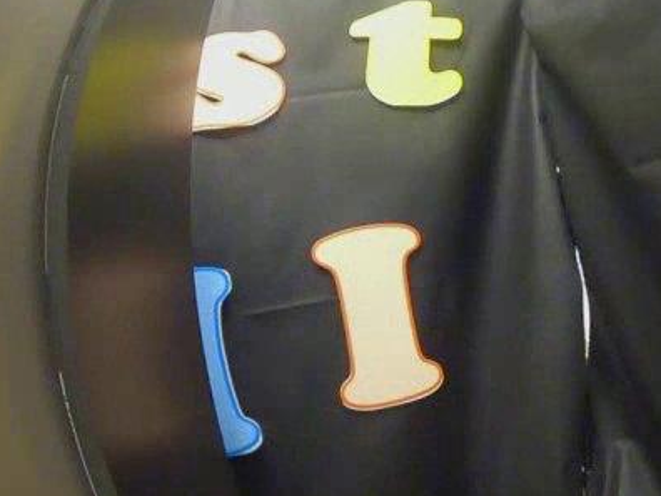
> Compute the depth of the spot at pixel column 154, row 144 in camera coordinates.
47.4 centimeters from the camera.
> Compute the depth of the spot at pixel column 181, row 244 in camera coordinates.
55.9 centimeters from the camera.
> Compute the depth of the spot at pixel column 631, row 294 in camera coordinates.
63.2 centimeters from the camera.
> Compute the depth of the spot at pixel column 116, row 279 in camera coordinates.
36.8 centimeters from the camera.
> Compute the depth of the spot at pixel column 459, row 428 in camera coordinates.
81.3 centimeters from the camera.
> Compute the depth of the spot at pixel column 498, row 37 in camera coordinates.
93.8 centimeters from the camera.
